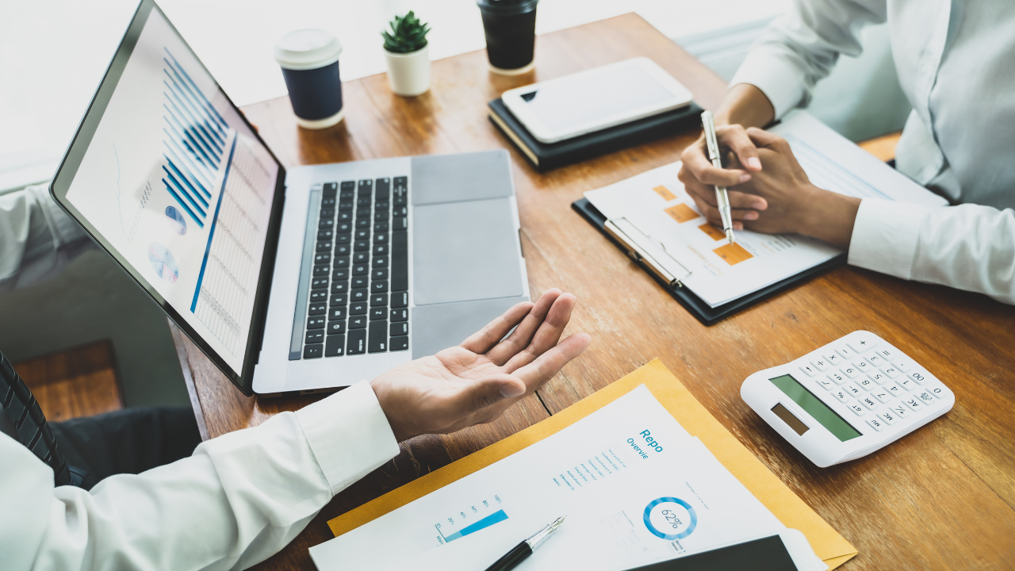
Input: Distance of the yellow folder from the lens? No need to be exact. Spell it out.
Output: four hundred seventy-seven millimetres
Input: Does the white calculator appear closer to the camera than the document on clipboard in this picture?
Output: yes
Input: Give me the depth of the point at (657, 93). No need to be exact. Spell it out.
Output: seven hundred forty-five millimetres
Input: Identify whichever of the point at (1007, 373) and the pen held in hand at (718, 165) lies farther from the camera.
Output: the pen held in hand at (718, 165)
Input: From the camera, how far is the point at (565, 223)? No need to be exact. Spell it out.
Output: six hundred forty-five millimetres
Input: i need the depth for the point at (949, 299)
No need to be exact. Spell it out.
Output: five hundred fifty-eight millimetres
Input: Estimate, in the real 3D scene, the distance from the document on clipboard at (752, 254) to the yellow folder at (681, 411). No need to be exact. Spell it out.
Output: one hundred eighty-three millimetres
